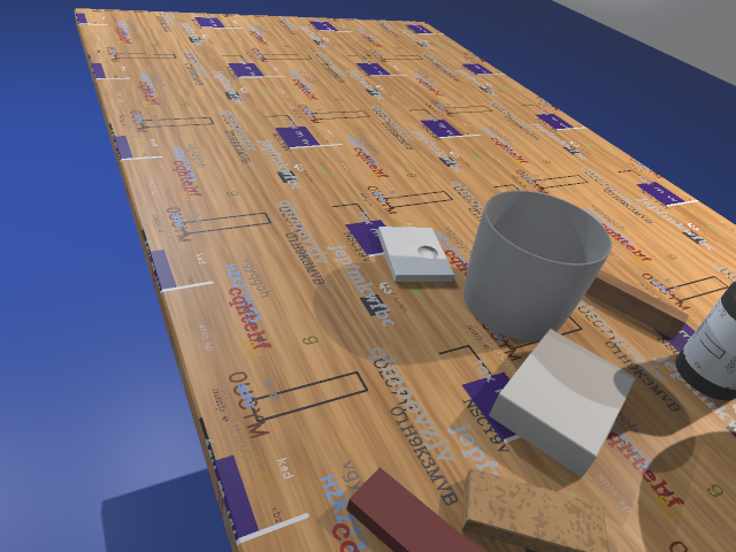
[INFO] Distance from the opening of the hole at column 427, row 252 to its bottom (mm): 3
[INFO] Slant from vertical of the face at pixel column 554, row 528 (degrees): 90
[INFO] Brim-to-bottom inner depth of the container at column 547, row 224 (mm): 88
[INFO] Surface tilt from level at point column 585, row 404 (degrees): 0
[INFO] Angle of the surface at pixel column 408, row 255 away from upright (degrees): 90
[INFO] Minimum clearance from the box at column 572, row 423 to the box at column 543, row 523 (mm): 27
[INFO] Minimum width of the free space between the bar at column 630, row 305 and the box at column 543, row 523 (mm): 239
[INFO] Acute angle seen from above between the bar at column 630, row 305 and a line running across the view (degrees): 38
